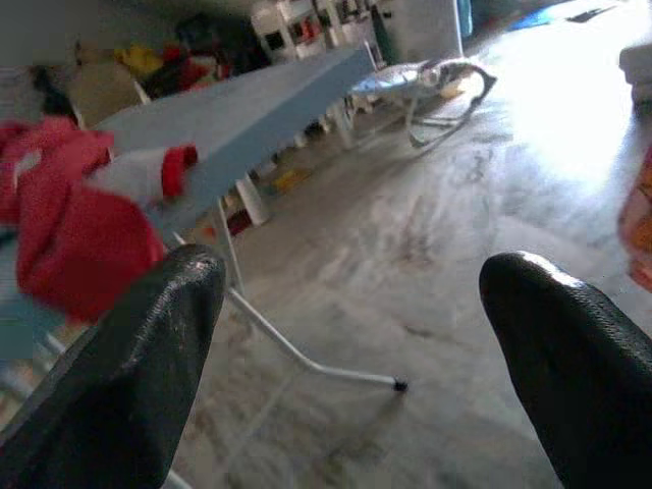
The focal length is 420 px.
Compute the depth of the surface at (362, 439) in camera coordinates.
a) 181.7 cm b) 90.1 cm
b
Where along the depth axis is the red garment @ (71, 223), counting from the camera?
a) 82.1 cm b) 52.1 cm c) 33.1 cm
c
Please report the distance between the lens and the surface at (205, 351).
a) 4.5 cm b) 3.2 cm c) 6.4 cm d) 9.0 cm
d
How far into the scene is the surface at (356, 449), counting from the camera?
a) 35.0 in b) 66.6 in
a
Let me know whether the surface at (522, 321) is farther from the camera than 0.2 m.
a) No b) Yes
a
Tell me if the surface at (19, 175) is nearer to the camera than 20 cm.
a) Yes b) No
b
